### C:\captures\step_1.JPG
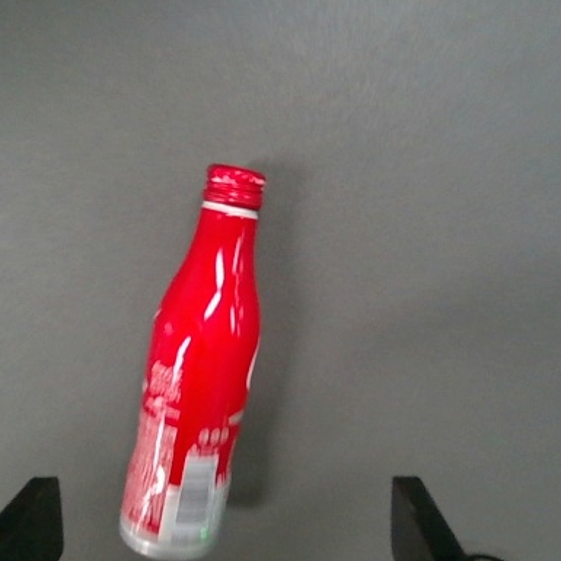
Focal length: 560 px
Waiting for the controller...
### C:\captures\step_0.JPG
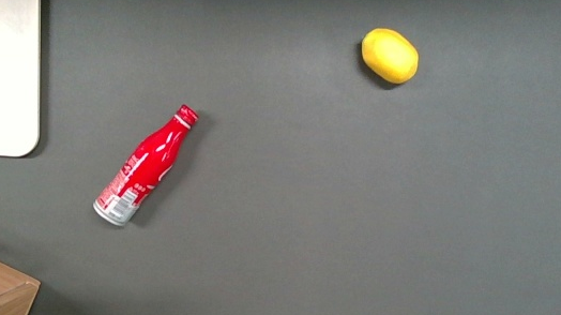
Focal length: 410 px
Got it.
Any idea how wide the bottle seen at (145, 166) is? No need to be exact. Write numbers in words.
Five centimetres
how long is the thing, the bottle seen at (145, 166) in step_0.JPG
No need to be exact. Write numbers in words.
Nineteen centimetres
